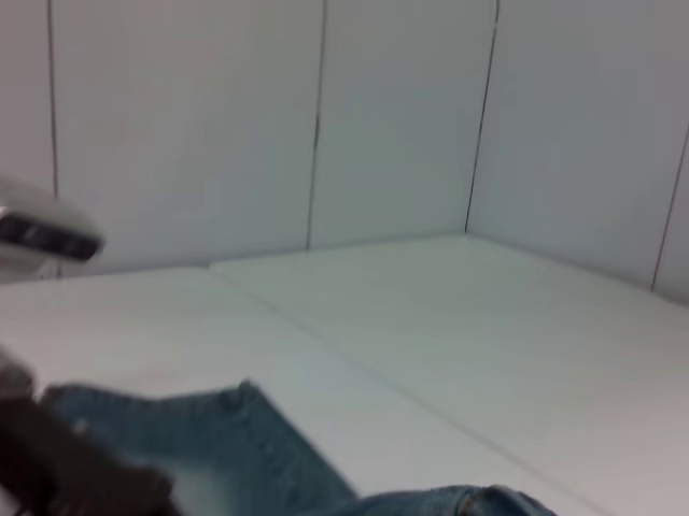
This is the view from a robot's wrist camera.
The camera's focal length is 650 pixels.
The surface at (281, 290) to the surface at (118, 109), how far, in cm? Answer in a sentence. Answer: I'd say 30.4 cm.
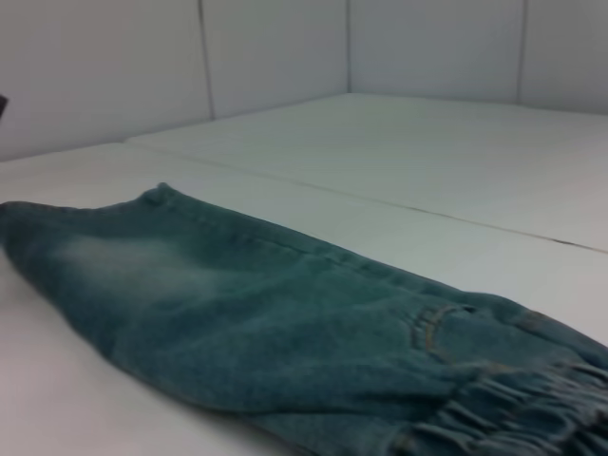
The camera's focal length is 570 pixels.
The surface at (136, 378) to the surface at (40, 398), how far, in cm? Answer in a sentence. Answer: I'd say 4.8 cm.
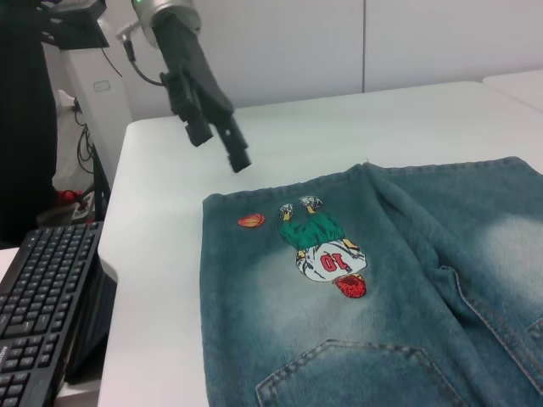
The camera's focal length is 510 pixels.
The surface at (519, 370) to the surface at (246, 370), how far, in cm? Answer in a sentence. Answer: I'd say 17.6 cm.
